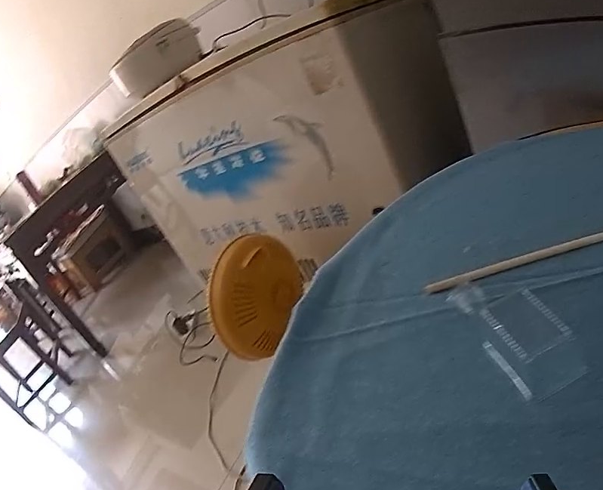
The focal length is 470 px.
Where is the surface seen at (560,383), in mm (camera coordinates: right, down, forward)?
(188, 96, 288)

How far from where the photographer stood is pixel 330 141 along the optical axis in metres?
1.144

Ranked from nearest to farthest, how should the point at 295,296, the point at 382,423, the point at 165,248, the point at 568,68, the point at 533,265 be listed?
the point at 382,423
the point at 533,265
the point at 568,68
the point at 295,296
the point at 165,248

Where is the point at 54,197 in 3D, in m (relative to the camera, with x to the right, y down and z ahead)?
(-1.253, -0.310, 2.116)

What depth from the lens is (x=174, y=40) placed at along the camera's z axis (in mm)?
1412

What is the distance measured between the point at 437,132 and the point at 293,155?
39.0 centimetres

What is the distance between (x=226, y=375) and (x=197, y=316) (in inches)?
19.24

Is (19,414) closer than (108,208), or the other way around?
(19,414)

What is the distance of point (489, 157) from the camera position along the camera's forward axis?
64.5 centimetres

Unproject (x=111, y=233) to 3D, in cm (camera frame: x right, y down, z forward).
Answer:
(-145.2, -15.4, 334.4)

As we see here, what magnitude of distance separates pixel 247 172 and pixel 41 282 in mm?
1339

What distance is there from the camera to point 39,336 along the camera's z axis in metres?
2.568

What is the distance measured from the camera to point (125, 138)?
1.554 m

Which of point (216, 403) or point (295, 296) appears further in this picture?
point (216, 403)

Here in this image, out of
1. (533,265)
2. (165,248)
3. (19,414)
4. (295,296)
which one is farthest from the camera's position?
(165,248)

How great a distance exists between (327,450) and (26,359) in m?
2.895

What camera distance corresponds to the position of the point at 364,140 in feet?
3.595

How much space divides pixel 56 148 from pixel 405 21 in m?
2.734

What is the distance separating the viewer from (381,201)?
46.35 inches

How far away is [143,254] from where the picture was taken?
10.586 ft

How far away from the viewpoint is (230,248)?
1.215 meters

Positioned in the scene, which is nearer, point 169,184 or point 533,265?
point 533,265

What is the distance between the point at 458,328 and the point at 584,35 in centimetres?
59.1
